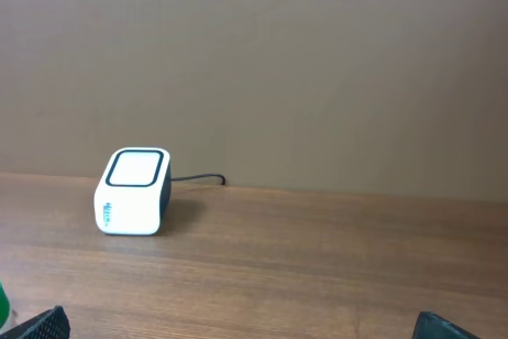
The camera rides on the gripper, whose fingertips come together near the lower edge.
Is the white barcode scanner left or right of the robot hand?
left
